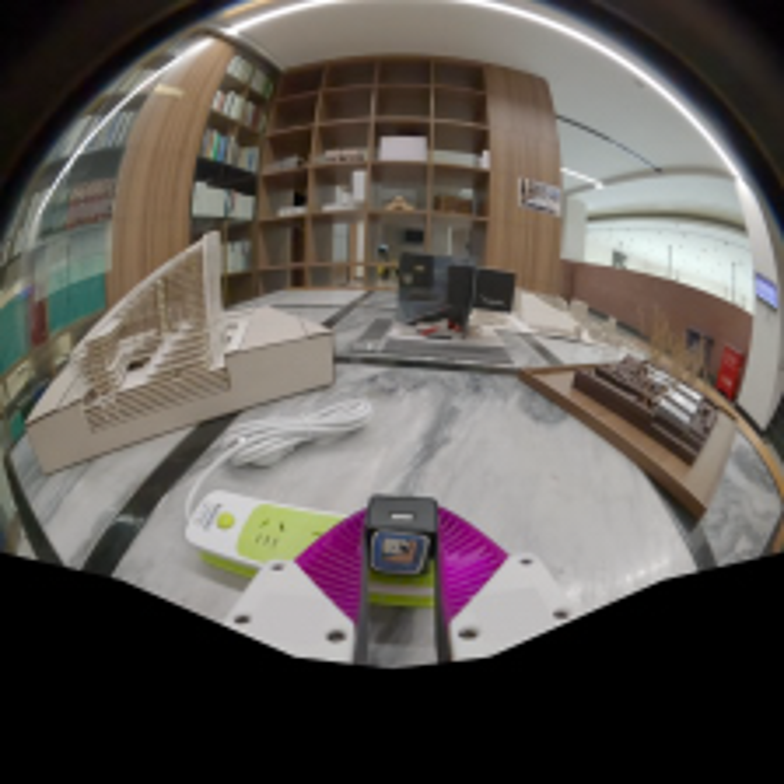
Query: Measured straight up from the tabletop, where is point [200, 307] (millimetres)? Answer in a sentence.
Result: Its height is 155 mm.
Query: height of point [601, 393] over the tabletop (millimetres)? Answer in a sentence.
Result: It's 23 mm up.
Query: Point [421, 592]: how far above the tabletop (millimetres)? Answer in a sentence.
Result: It's 29 mm up.
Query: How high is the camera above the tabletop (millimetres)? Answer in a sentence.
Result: It's 207 mm up.
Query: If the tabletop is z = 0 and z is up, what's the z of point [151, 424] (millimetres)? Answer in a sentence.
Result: Its height is 25 mm.
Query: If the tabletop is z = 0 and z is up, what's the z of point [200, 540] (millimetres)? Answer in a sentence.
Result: It's 30 mm up.
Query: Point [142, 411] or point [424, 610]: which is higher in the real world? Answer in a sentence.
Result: Point [142, 411] is higher.
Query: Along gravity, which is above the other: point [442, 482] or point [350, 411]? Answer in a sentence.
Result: Point [350, 411] is higher.
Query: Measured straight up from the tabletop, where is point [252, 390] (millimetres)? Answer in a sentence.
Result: Its height is 28 mm.
